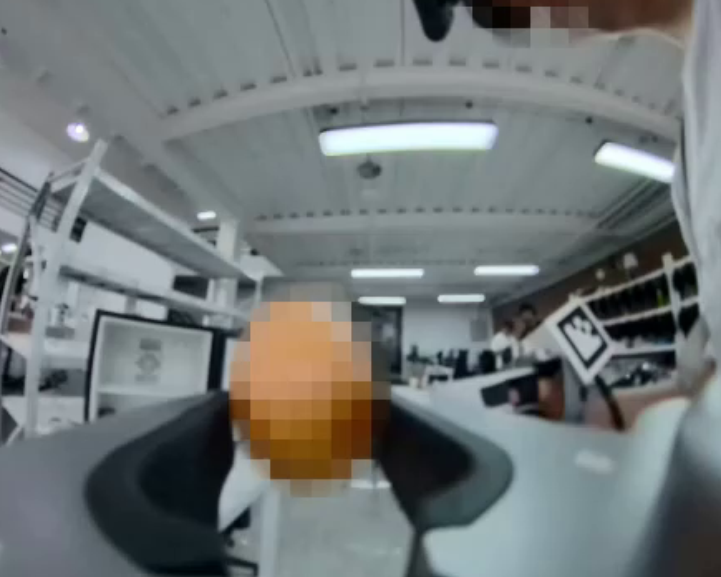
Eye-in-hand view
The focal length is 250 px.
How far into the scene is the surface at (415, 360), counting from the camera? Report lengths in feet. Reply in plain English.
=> Estimated at 19.8 feet.
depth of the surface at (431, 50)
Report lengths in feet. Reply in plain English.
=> The surface at (431, 50) sits about 3.8 feet away.
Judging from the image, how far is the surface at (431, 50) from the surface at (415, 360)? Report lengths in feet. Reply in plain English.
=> It's about 19.2 feet.
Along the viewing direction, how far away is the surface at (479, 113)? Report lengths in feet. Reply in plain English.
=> It's 5.4 feet away.
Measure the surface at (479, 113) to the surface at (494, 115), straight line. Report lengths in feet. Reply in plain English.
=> The distance is about 0.4 feet.
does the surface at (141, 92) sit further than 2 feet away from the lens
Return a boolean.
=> True
